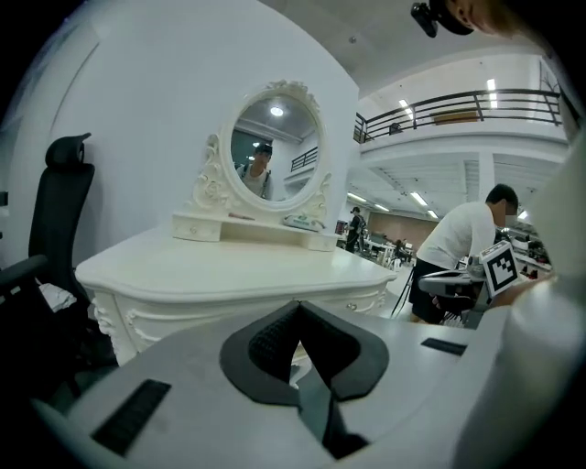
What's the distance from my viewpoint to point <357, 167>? 287.4 cm, roughly.
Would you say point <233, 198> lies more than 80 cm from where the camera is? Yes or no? no
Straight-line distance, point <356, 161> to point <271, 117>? Roughly 291.5 cm.
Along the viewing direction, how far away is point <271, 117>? 52.4 cm from the camera.
